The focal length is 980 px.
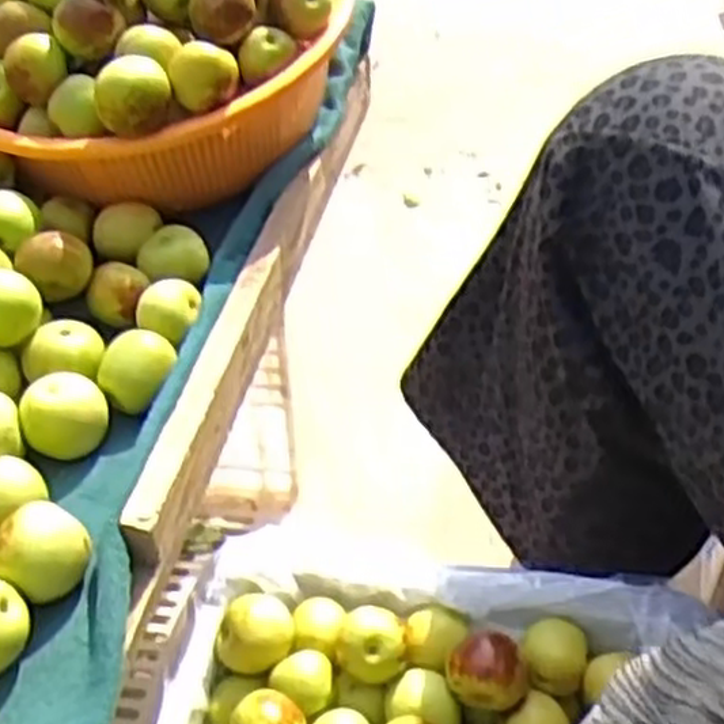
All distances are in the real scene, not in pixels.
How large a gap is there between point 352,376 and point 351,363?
18 millimetres

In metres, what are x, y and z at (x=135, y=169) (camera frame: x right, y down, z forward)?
(-0.126, -0.107, 0.538)

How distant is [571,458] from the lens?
54.5 centimetres

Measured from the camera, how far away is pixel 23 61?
1.715 ft

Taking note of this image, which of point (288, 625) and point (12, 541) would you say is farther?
point (288, 625)

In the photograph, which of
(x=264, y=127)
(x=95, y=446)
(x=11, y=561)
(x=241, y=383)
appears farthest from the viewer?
(x=264, y=127)

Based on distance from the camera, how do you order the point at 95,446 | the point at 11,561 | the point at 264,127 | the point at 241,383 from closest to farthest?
1. the point at 11,561
2. the point at 95,446
3. the point at 241,383
4. the point at 264,127

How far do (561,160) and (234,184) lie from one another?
218mm

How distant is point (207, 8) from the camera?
53.9cm

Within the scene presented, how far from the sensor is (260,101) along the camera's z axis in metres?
0.530

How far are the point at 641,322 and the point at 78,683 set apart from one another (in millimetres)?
289

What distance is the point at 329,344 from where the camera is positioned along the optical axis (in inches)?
42.06

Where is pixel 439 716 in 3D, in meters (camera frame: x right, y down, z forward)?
(0.040, 0.185, 0.520)

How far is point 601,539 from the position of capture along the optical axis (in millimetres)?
561

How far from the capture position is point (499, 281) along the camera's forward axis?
59.9cm

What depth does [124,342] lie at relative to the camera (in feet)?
1.544

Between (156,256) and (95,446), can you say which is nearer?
(95,446)

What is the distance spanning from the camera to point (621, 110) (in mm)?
456

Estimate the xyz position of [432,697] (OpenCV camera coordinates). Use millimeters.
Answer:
(37, 176, 522)

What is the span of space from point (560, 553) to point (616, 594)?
5.7 cm

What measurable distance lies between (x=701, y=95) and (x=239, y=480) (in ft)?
1.856

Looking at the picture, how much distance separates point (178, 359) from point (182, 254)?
84mm

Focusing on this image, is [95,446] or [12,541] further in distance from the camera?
[95,446]
